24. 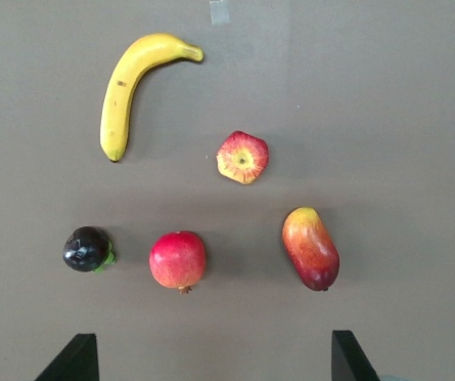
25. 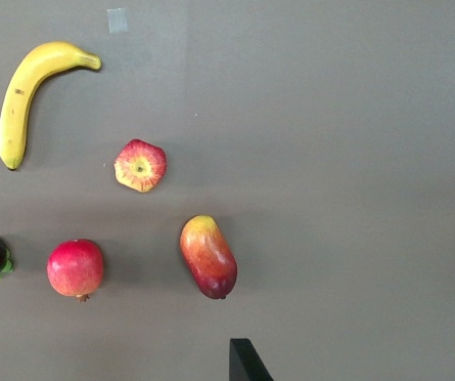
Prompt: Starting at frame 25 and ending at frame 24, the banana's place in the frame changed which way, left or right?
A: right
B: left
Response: A

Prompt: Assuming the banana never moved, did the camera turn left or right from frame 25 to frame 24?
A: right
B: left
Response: B

